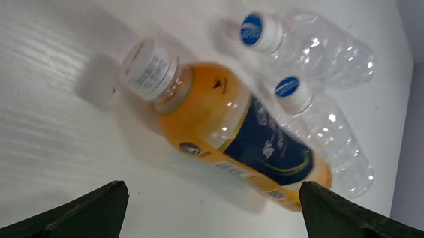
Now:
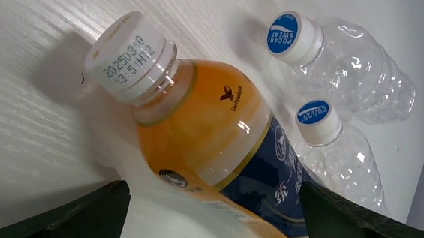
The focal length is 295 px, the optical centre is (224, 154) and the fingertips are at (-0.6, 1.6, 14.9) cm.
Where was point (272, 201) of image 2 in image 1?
[262, 157]
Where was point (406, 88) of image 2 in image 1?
[364, 54]
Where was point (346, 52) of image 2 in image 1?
[305, 35]
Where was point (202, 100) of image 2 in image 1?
[200, 91]
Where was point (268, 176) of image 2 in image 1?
[255, 138]
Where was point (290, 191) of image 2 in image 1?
[275, 148]
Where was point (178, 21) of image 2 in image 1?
[172, 35]
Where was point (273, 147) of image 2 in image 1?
[255, 116]
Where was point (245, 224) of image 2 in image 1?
[246, 179]
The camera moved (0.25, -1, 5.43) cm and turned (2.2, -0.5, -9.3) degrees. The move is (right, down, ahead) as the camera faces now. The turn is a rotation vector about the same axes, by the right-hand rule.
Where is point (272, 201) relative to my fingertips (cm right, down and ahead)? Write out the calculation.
In image 1: (262, 157)
Lens distortion: small
Corrected for the turn = (262, 157) rotated by (-2.2, 0.5, 9.3) degrees = (263, 175)
Shift in y = 175 − 201 = -26 px
Pixels from centre = 175 − 154 = 21 px
Depth = (focal length × move down − pixels from centre × move ahead) / shift = (295 × (-1) − 21 × 5.43) / (-26) = (-295 − 114.03) / (-26) = -409.03 / (-26) = 15.7 cm
Right of the camera = (x − centre x) × depth / focal length = (272 − 224) × 15.7 / 295 = 2.6 cm
Down from the camera = (y − centre y) × depth / focal length = (201 − 154) × 15.7 / 295 = 2.5 cm
Offset = (right, down, depth) − fingertips = (2.6, 2.5, 15.7) − (-0.6, 1.6, 14.9) = (3.2, 0.9, 0.8) cm
If I closed now, would that point be between the fingertips? maybe
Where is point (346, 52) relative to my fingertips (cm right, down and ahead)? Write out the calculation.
In image 1: (305, 35)
Lens distortion: small
Corrected for the turn = (305, 35) rotated by (-2.2, 0.5, 9.3) degrees = (324, 62)
Shift in x = 324 − 346 = -22 px
Pixels from centre = 324 − 224 = 100 px
Depth = (focal length × move right − pixels from centre × move ahead) / shift = (295 × 0.25 − 100 × 5.43) / (-22) = (73.75 − 543) / (-22) = -469.25 / (-22) = 21.3 cm
Right of the camera = (x − centre x) × depth / focal length = (346 − 224) × 21.3 / 295 = 8.8 cm
Down from the camera = (y − centre y) × depth / focal length = (52 − 154) × 21.3 / 295 = -7.4 cm
Offset = (right, down, depth) − fingertips = (8.8, -7.4, 21.3) − (-0.6, 1.6, 14.9) = (9.4, -9.0, 6.4) cm
If I closed now, would that point be between the fingertips? no
